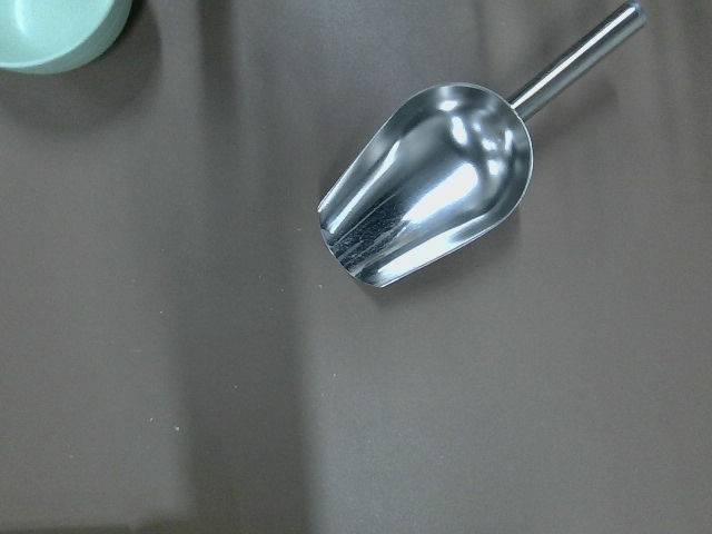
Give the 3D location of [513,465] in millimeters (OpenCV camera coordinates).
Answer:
(109, 140, 359)

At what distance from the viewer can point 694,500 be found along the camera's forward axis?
35.6 cm

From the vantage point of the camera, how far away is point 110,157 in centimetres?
37.1

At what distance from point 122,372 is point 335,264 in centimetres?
17.1

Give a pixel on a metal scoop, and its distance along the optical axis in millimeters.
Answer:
(428, 201), 341 millimeters

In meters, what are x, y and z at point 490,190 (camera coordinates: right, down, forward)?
(0.087, -0.049, 0.338)

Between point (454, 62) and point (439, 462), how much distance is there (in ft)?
0.925

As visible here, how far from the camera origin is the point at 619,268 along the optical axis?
14.13 inches

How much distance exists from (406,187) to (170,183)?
0.169 m

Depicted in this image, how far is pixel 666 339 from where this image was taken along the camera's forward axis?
0.357m

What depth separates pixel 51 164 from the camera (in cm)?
37.2

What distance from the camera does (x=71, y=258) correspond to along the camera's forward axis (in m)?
0.370

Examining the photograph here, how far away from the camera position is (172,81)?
37.0 centimetres

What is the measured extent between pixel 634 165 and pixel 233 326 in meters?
0.305

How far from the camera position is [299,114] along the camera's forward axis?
0.367m
